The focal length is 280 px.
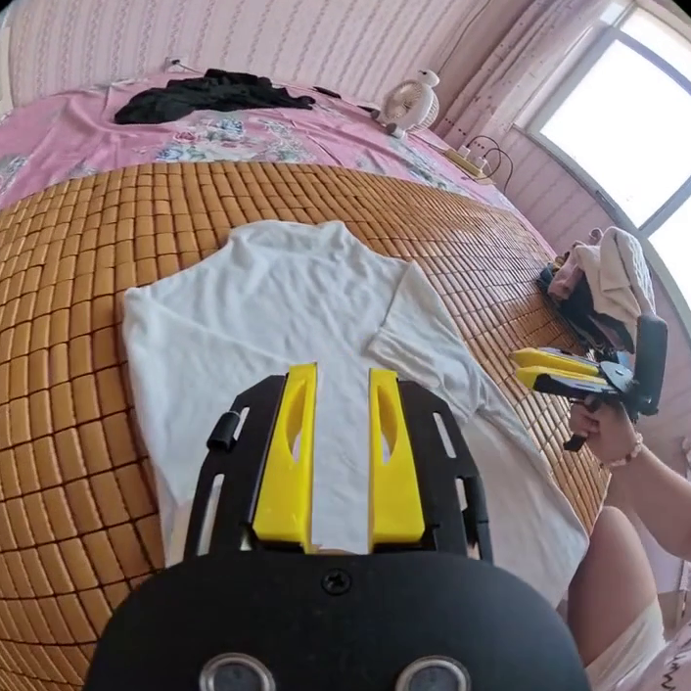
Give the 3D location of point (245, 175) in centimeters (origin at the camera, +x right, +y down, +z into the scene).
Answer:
(-19.0, -32.6, 45.3)

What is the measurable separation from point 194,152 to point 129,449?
58.1 centimetres

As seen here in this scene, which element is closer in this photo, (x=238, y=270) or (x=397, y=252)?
(x=238, y=270)

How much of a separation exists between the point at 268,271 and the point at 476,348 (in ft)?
1.12

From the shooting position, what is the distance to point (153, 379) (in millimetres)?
213

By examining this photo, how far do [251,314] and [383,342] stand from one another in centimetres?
16.4

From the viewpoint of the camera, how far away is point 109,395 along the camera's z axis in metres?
0.19

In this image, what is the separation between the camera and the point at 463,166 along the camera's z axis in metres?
1.23

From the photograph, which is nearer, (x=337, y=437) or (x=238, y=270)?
(x=337, y=437)

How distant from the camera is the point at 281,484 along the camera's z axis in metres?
0.07

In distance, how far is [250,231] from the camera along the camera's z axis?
346 millimetres

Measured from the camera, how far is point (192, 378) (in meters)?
0.23

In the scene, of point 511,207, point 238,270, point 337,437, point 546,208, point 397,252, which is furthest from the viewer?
point 546,208

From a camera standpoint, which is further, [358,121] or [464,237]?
[358,121]

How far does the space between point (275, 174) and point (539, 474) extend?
717 millimetres

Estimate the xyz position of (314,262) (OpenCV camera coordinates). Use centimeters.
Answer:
(-4.3, -11.6, 37.5)

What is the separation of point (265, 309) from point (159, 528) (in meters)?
0.24

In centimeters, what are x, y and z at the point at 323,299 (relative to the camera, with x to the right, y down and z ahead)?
(-2.8, -6.0, 34.9)

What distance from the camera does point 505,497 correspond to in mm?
290

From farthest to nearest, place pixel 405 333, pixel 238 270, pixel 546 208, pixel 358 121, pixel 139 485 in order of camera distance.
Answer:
pixel 546 208
pixel 358 121
pixel 405 333
pixel 238 270
pixel 139 485

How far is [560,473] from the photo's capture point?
1.184 ft

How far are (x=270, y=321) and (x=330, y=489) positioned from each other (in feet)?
0.61

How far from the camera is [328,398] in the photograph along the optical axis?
27.8 centimetres
